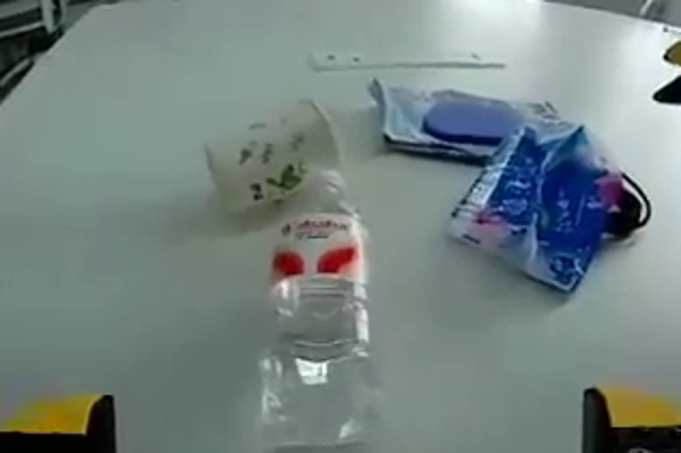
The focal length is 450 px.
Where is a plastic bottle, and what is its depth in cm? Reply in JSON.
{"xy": [319, 366], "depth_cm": 18.8}
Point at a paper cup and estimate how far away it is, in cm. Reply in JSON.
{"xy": [261, 166], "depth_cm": 30.7}
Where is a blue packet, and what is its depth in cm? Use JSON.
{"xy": [538, 205], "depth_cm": 28.3}
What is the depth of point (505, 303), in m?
0.274
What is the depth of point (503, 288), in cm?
28.5
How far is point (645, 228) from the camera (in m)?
0.344
